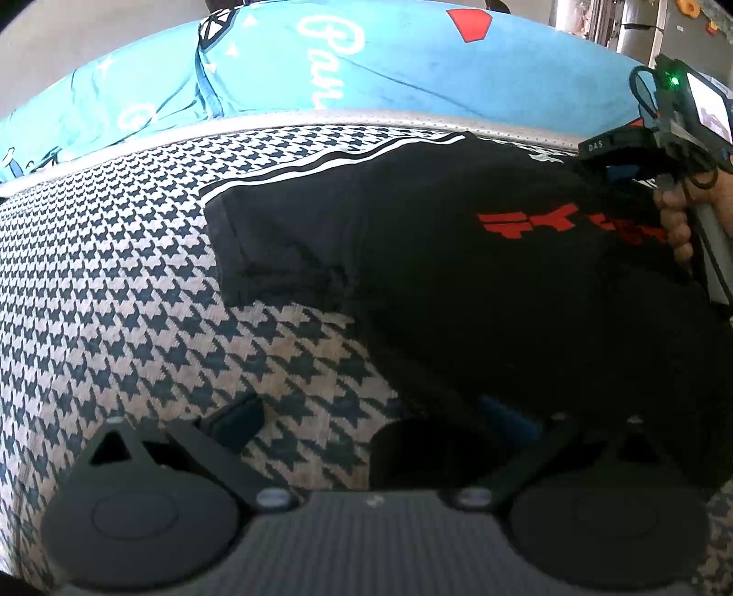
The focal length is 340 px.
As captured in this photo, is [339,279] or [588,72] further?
[588,72]

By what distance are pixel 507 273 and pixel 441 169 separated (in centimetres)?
11.8

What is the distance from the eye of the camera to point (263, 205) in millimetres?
229

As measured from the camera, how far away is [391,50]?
32.0cm

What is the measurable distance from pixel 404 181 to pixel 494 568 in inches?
9.87

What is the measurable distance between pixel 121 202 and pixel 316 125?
0.235 metres

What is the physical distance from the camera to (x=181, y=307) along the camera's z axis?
0.186 m

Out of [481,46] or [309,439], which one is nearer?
[309,439]

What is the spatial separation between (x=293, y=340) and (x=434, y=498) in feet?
0.416

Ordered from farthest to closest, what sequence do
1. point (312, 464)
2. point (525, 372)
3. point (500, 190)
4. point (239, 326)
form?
point (500, 190) → point (239, 326) → point (525, 372) → point (312, 464)

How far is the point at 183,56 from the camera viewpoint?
0.984 ft

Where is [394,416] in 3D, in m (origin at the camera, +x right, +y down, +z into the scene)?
(0.008, 0.045, 0.147)

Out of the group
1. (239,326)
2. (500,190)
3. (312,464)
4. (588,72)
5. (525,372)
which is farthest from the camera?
(588,72)

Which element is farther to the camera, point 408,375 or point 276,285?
point 276,285

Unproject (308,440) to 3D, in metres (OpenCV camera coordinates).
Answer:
(-0.029, 0.054, 0.138)

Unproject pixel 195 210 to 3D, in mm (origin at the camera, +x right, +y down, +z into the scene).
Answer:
(-149, -86, 246)

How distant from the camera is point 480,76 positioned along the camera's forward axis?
1.096ft

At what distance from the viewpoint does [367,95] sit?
1.165 feet

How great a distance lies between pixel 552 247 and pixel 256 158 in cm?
27.2

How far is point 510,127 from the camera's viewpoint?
358 millimetres

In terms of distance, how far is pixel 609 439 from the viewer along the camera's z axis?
0.242 ft

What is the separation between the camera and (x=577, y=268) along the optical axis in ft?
0.647

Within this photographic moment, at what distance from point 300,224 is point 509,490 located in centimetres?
20.1
